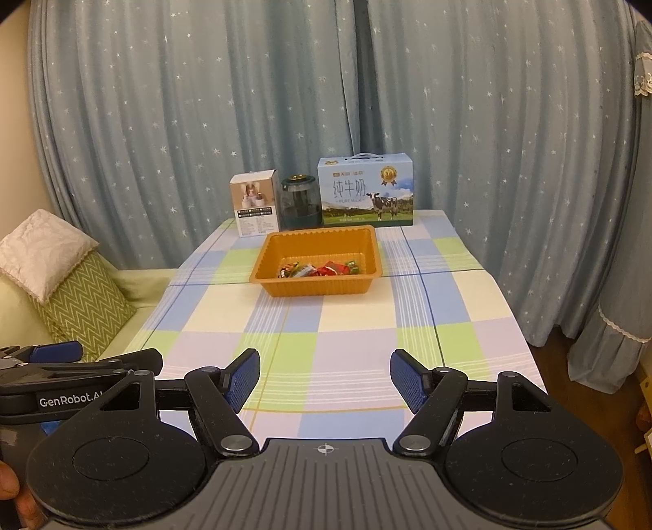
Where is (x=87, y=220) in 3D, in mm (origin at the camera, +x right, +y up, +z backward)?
(-1196, 309, -1168)

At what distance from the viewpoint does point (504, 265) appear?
4.068 feet

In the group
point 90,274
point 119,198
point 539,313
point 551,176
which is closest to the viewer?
point 551,176

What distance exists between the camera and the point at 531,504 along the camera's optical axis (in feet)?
0.107

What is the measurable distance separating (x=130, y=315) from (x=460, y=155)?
4.940 ft

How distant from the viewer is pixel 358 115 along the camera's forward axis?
901mm

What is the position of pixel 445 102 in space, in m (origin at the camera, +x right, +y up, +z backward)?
(0.403, 0.601, -0.838)

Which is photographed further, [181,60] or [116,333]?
[116,333]

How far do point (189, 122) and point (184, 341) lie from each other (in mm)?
841

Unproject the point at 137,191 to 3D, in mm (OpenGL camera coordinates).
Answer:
(-841, 408, -1141)

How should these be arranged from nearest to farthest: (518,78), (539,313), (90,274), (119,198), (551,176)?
(518,78), (551,176), (90,274), (119,198), (539,313)

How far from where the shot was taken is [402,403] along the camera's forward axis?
0.411 metres

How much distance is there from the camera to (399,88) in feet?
2.747

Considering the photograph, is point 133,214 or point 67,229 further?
point 133,214

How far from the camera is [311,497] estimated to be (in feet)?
0.140

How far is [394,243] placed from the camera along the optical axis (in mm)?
812

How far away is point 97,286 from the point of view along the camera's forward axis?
40.90 inches

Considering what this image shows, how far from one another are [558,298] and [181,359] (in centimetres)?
148.2

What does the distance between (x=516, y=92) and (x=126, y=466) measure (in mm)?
1273

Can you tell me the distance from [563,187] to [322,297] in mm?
1094

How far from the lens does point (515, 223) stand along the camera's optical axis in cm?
110.7

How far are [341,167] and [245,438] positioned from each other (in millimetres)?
841

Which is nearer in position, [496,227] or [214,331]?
[214,331]
